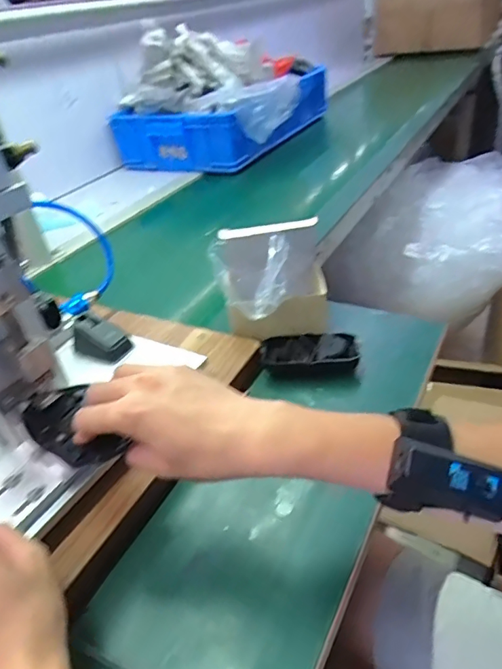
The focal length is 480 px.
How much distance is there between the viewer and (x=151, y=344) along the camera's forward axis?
558 millimetres

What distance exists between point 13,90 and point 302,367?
101.2 centimetres

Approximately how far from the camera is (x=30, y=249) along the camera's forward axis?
0.907 m

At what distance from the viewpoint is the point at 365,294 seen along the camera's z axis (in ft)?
4.698

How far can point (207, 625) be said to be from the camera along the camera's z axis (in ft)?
1.162

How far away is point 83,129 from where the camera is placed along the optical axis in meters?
1.234

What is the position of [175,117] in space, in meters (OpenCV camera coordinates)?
(-0.185, -0.533, 1.176)

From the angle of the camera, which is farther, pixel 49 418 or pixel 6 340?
pixel 49 418

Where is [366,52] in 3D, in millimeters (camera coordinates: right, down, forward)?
(504, -1228, 2092)

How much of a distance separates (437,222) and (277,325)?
931 millimetres

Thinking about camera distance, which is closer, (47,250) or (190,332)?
(190,332)

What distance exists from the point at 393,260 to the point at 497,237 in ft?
0.930

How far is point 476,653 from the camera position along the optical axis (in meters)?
0.453

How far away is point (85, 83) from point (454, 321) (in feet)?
4.113

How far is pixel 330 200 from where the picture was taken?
1651mm

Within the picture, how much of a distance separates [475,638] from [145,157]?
123.8 cm

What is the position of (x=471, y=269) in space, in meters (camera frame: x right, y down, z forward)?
(0.576, -0.170, 1.256)

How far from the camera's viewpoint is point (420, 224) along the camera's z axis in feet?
4.339

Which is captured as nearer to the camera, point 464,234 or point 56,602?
point 56,602

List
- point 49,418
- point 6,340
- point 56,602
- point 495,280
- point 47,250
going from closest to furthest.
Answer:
point 56,602 < point 6,340 < point 49,418 < point 47,250 < point 495,280

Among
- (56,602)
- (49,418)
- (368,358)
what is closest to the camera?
(56,602)

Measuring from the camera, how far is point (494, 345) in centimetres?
133.1

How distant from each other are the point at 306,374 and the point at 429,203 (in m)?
1.064
